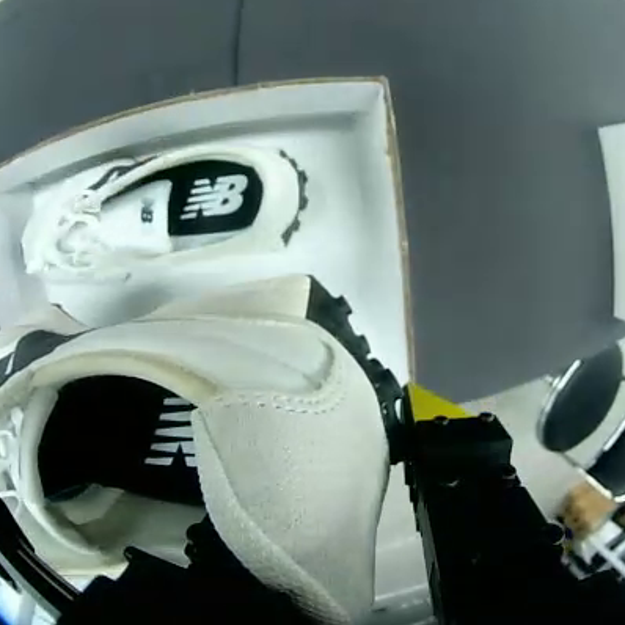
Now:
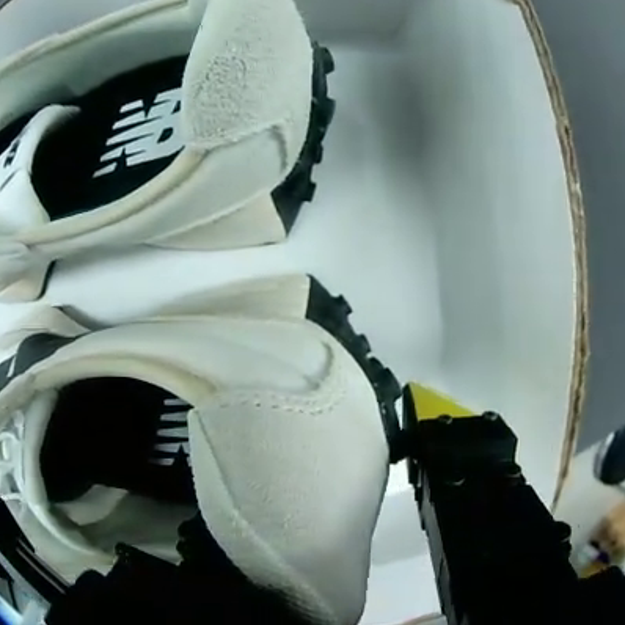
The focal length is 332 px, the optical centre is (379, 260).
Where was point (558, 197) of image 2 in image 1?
[397, 248]
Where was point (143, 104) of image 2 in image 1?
[209, 182]
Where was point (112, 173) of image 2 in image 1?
[193, 218]
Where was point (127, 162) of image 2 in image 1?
[203, 214]
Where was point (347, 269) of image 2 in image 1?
[317, 265]
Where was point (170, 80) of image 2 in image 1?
[224, 170]
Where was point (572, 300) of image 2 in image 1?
[402, 290]
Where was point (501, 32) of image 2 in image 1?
[383, 168]
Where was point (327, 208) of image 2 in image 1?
[307, 232]
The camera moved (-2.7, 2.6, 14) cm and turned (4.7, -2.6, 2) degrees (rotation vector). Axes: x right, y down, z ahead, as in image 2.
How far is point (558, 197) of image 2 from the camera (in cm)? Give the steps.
Same point in image 1: (397, 248)
Lens distortion: too large to triangulate
Estimated depth: about 8.0 cm
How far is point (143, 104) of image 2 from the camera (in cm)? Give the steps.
Same point in image 1: (209, 182)
Lens distortion: too large to triangulate
Estimated depth: about 9.9 cm
